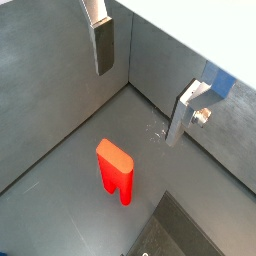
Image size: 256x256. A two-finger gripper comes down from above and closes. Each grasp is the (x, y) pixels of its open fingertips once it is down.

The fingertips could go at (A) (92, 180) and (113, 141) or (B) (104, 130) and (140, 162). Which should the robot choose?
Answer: A

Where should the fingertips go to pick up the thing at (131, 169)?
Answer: [[102, 187], [125, 151]]

